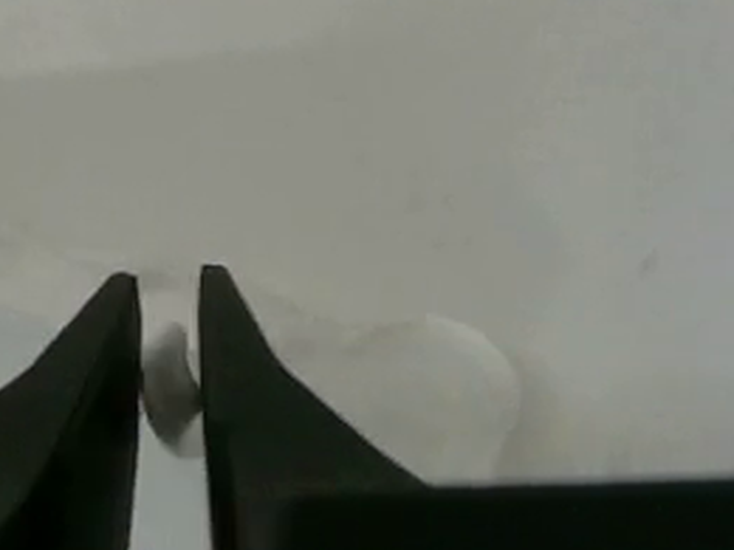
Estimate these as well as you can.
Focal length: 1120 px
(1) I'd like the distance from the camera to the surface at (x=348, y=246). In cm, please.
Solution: Its depth is about 37.7 cm.
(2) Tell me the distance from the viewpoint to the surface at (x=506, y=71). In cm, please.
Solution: 36.2 cm or so.
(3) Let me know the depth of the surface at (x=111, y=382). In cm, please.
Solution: Depth: 11.3 cm.
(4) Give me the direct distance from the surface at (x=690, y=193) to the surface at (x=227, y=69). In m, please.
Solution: I'd say 0.165 m.
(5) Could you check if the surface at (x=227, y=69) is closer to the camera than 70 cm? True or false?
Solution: true
